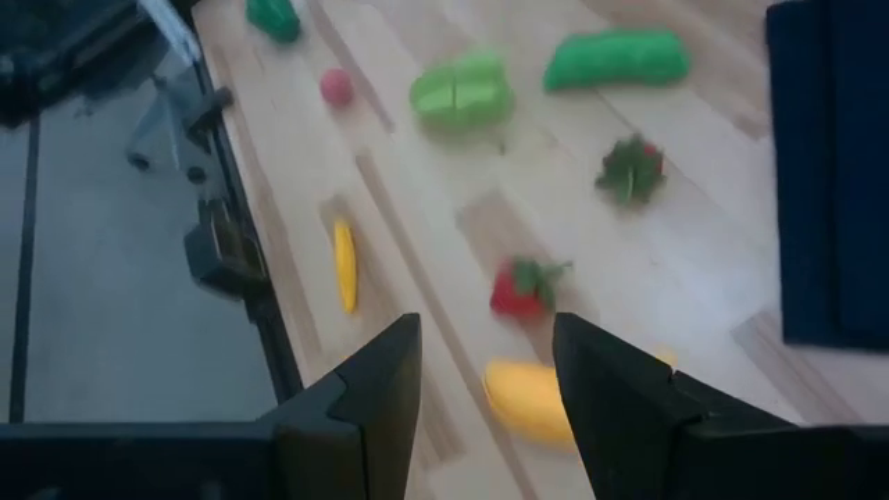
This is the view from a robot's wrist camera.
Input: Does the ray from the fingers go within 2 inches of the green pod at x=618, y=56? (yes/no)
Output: no
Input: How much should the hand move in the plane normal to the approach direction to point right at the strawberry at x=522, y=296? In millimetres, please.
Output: 30 millimetres to the right and 51 millimetres down
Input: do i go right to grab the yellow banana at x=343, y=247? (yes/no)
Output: no
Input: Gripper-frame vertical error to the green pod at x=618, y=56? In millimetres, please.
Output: 73 millimetres up
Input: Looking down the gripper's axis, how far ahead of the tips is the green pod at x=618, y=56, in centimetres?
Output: roughly 22.8 centimetres
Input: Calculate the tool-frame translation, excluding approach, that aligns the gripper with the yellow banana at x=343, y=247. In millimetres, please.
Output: 84 millimetres to the left and 54 millimetres down
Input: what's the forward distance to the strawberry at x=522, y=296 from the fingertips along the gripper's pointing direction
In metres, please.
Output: roughly 0.122 metres
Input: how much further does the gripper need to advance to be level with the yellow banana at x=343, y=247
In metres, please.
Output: roughly 0.205 metres
